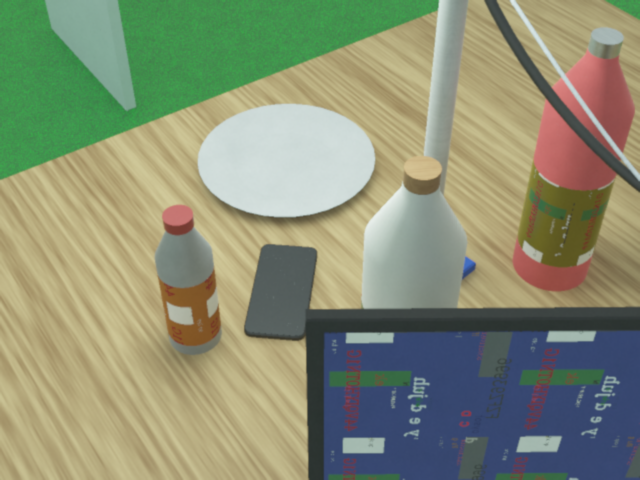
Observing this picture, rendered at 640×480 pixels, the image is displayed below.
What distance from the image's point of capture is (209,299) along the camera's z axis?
0.941 meters

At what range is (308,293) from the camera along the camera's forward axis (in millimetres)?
1039

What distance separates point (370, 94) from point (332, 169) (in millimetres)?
183

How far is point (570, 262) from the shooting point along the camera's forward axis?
1.019 meters

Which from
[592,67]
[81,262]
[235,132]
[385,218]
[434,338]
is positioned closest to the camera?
[434,338]

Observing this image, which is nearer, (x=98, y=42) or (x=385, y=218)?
(x=385, y=218)

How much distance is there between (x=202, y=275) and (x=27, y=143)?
1807 millimetres

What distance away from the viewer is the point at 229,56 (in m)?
2.859

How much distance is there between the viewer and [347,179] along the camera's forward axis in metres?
1.176

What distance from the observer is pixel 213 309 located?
3.141 ft

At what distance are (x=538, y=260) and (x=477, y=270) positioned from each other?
0.255 ft

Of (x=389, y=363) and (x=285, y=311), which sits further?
(x=285, y=311)

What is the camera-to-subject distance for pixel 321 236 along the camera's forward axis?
43.98 inches

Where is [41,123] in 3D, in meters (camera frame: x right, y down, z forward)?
(-0.797, -0.334, 2.614)

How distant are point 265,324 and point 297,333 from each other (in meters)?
0.038

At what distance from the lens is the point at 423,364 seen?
454 mm

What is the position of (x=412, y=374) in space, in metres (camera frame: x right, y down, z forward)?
(0.047, 0.068, 0.460)

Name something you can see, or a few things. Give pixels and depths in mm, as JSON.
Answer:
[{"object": "phone", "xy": [281, 292], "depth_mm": 1040}]
